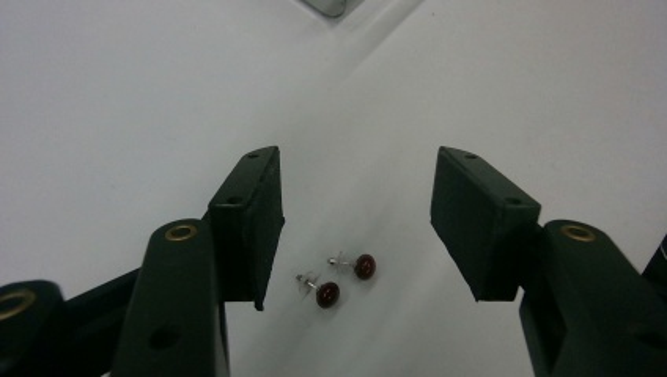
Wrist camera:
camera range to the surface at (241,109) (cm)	18.0
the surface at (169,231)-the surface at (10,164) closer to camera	surface at (169,231)
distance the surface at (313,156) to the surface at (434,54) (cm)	9.2
